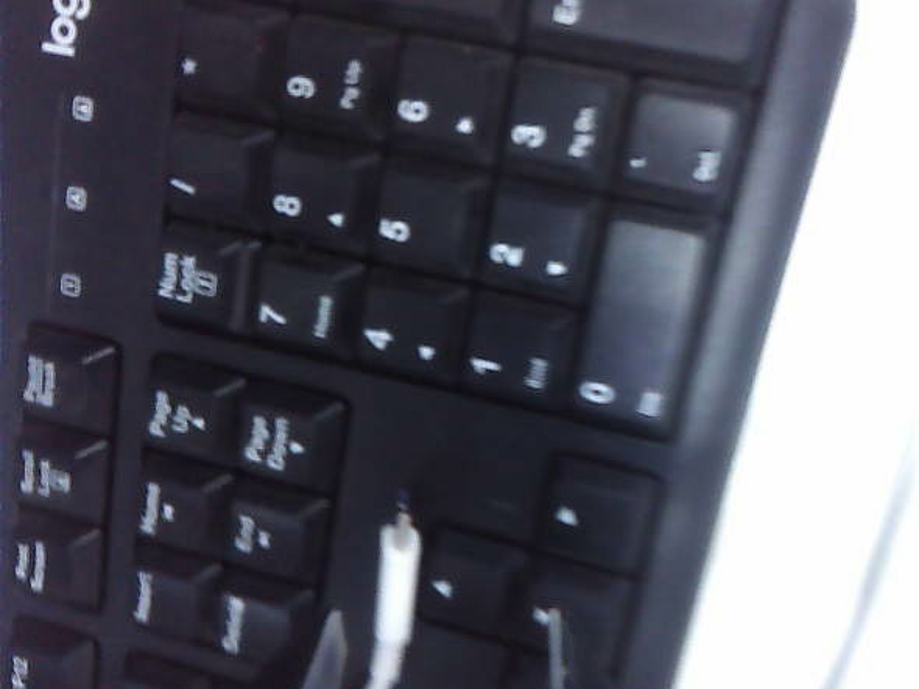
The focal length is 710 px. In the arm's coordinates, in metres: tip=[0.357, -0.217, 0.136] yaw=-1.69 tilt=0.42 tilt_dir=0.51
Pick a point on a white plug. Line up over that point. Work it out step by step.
White plug: at (396, 577)
Spot straight below the gripper: (501, 528)
Gap right in the picture ~ -0.015 m
Gap up in the picture ~ -0.006 m
Picture right, in the arm's axes = (cos(yaw), sin(yaw)) = (cos(-1.69), sin(-1.69)) = (-0.119, -0.993)
Picture up, in the arm's axes = (-sin(yaw), cos(yaw)) = (0.993, -0.119)
Move = gap right * picture right + gap up * picture up = -0.015 * (-0.119, -0.993) + (-0.006) * (0.993, -0.119) = (-0.004, 0.016) m
Goal = tip + move = (0.357, -0.217) + (-0.004, 0.016) = (0.353, -0.201) m
Distance to move = sqrt((-0.004)**2 + 0.016**2) = 0.016 m
Lined up before moving (within 0.02 m)? 0.016 < 0.02, so yes
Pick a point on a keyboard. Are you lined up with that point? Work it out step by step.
Keyboard: at (469, 194)
Spot straight below the gripper: (501, 528)
Gap right in the picture ~ -0.006 m
Gap up in the picture ~ 0.057 m
Picture right, in the arm's axes = (cos(yaw), sin(yaw)) = (cos(-1.69), sin(-1.69)) = (-0.119, -0.993)
Picture up, in the arm's axes = (-sin(yaw), cos(yaw)) = (0.993, -0.119)
Move = gap right * picture right + gap up * picture up = -0.006 * (-0.119, -0.993) + 0.057 * (0.993, -0.119) = (0.057, -0.001) m
Goal = tip + move = (0.357, -0.217) + (0.057, -0.001) = (0.414, -0.218) m
Distance to move = sqrt(0.057**2 + (-0.001)**2) = 0.057 m
Lined up (within 0.02 m)? 0.057 >= 0.02, so no
